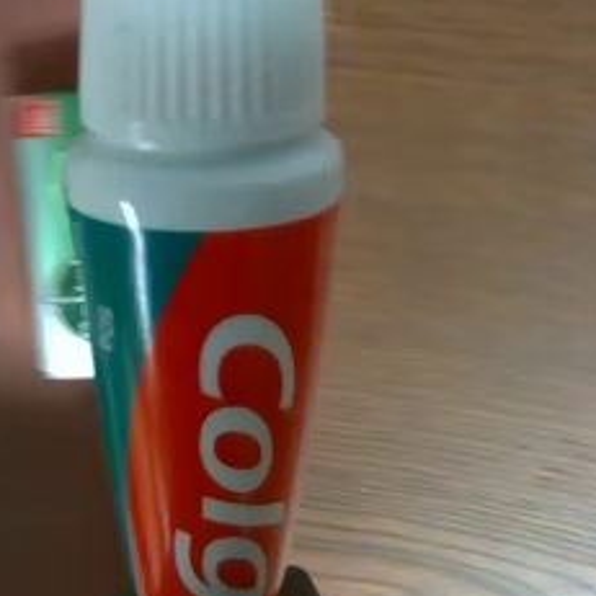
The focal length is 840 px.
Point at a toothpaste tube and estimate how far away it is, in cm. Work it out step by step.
Pixel: (205, 161)
Edges: (91, 317), (321, 317)
Apparent size = 321 - 91 = 230 px
True size ≈ 1.8 cm
Distance = focal length · true size / apparent size = 840 · 1.8 / 230 = 6.6 cm
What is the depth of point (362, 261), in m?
0.267
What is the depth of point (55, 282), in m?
0.256
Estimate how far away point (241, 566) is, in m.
0.072
